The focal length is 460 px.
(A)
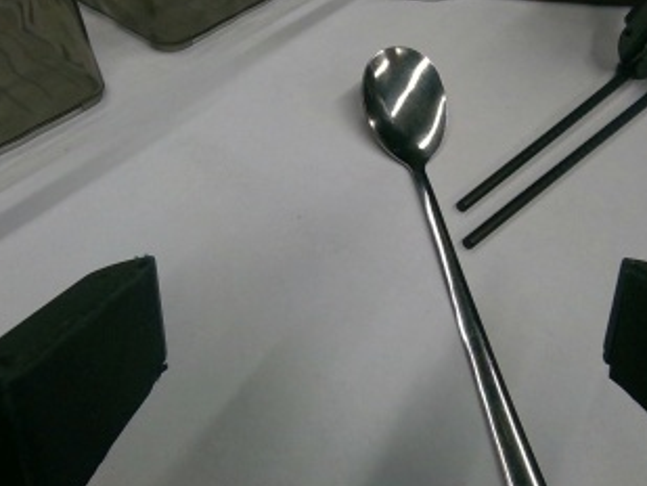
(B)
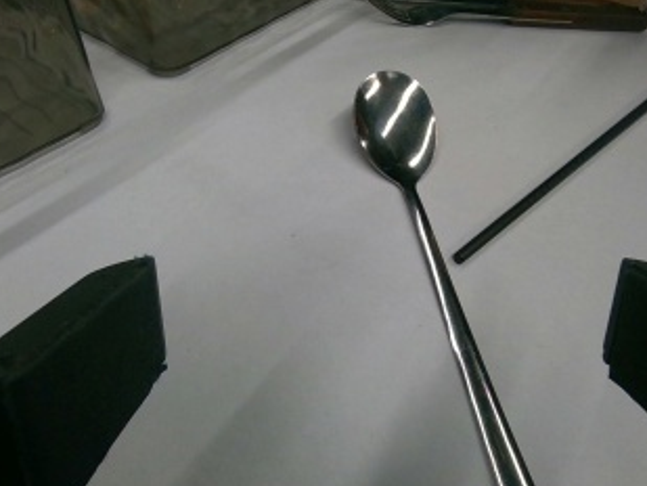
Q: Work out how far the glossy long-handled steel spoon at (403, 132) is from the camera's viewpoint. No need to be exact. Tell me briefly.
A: The depth is 18 cm.
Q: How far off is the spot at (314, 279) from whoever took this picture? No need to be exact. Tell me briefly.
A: The spot at (314, 279) sits about 15 cm away.
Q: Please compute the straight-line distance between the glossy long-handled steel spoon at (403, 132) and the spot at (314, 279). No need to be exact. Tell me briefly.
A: approx 7 cm
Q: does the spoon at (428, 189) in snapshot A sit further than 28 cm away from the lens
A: nope
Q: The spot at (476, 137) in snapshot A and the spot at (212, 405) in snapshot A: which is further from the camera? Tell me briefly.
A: I think the spot at (476, 137) in snapshot A.
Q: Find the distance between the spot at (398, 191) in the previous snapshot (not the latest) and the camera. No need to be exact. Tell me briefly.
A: The camera is 17 cm from the spot at (398, 191) in the previous snapshot (not the latest).
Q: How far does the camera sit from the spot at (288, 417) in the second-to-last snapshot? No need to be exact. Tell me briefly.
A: The spot at (288, 417) in the second-to-last snapshot sits about 12 cm away.
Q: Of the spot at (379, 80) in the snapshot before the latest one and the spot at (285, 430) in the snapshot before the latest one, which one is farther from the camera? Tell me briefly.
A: The spot at (379, 80) in the snapshot before the latest one is further.
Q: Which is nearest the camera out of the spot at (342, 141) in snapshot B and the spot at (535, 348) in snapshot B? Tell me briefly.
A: It looks like the spot at (535, 348) in snapshot B is nearer.
